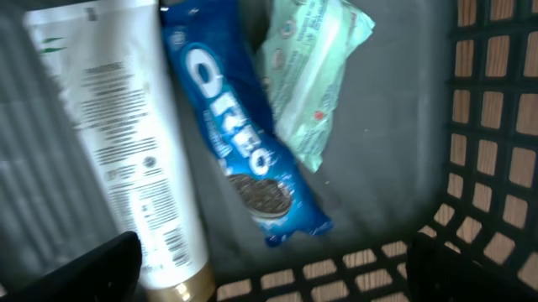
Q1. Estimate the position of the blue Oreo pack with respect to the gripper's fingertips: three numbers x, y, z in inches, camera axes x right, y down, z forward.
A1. (-1.5, -4.0, 2.4)

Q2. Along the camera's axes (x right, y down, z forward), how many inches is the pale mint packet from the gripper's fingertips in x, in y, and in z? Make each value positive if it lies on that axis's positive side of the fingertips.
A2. (1.2, -4.2, 2.6)

